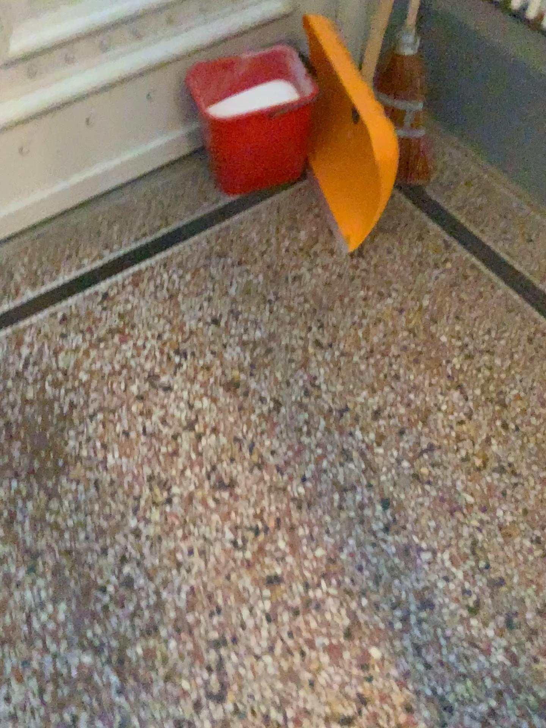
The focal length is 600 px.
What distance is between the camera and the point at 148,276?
1.52 m

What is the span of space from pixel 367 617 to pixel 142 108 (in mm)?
1310

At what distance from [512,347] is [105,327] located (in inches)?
37.6

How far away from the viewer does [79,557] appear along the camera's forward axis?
1.15m

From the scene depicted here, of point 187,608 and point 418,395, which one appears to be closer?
point 187,608

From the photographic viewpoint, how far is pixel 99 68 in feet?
4.61

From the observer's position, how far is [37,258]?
1.56 metres

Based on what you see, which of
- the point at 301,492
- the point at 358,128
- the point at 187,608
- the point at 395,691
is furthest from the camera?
the point at 358,128

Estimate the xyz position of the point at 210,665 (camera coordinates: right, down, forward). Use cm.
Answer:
(-11, 54, 105)

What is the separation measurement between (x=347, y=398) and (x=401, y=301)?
31 centimetres

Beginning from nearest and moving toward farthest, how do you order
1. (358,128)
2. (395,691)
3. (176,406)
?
(395,691) < (176,406) < (358,128)

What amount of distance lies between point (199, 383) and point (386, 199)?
0.75m

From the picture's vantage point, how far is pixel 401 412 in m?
1.30

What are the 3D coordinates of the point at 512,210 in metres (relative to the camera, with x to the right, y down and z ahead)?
(0.64, -0.39, 1.61)

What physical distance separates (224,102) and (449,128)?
646mm

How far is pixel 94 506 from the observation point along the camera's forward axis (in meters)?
1.21

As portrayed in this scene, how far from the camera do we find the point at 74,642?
1.07 m

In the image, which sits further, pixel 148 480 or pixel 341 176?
pixel 341 176

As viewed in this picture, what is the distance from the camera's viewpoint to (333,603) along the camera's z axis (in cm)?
110

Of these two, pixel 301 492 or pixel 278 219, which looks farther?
pixel 278 219

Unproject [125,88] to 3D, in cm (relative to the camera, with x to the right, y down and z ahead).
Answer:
(-36, -66, 148)

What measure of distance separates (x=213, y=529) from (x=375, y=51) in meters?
1.12

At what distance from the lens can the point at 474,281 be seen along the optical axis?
1494 millimetres
